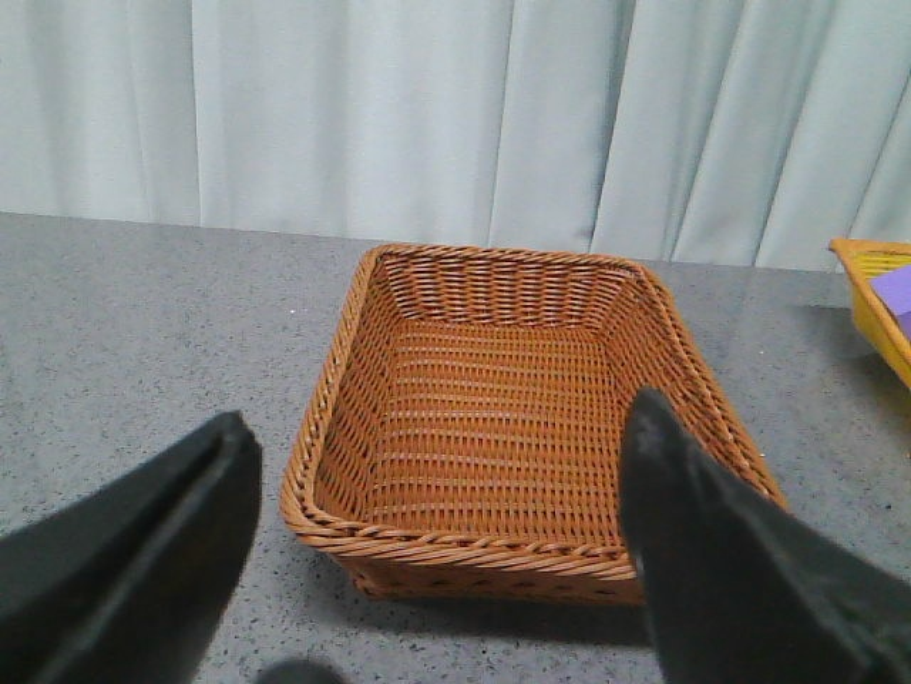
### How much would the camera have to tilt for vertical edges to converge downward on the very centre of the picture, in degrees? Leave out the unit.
60

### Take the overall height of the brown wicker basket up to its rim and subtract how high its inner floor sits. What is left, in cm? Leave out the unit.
5.8

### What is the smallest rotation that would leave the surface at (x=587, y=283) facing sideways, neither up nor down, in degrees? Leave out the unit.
16

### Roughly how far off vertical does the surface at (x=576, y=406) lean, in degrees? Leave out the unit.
90

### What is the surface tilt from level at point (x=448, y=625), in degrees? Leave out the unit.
0

